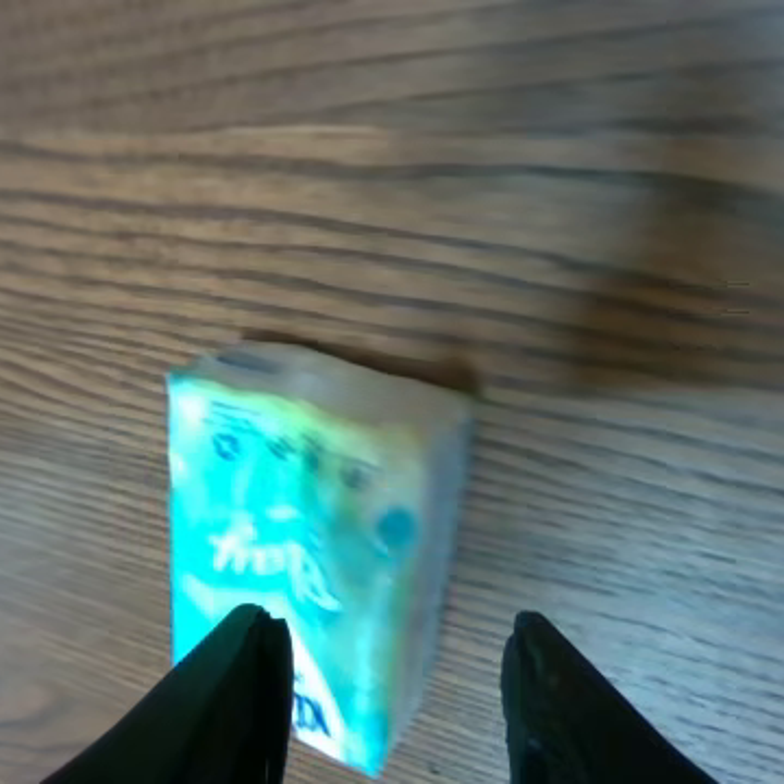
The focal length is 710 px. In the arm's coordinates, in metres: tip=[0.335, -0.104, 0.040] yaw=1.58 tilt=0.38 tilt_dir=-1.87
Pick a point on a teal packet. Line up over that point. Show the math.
Teal packet: at (316, 443)
Going straight down, the gripper lands at: (461, 510)
Gap right in the picture ~ -0.021 m
Gap up in the picture ~ 0.017 m
Picture right, in the arm's axes = (cos(yaw), sin(yaw)) = (cos(1.58), sin(1.58)) = (-0.009, 1.000)
Picture up, in the arm's axes = (-sin(yaw), cos(yaw)) = (-1.000, -0.009)
Move = gap right * picture right + gap up * picture up = -0.021 * (-0.009, 1.000) + 0.017 * (-1.000, -0.009) = (-0.017, -0.021) m
Goal = tip + move = (0.335, -0.104) + (-0.017, -0.021) = (0.318, -0.125) m
Distance to move = sqrt((-0.017)**2 + (-0.021)**2) = 0.027 m
Lined up before moving (within 0.02 m)? 0.027 >= 0.02, so no
